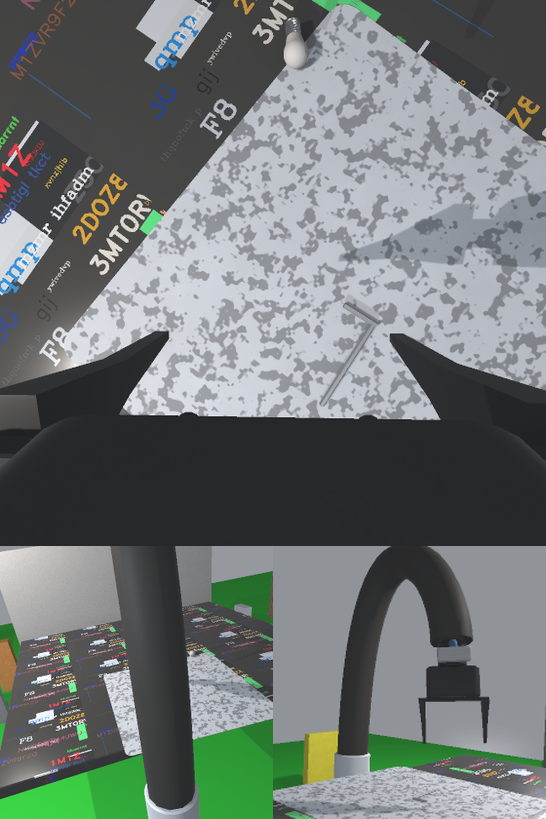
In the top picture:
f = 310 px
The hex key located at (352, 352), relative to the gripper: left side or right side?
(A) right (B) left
(A) right
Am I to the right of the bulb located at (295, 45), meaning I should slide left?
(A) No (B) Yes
(A) No
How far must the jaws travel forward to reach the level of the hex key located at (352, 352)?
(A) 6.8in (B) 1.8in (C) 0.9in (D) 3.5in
(D) 3.5in
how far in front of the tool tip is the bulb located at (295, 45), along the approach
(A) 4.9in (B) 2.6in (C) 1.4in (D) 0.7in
(A) 4.9in
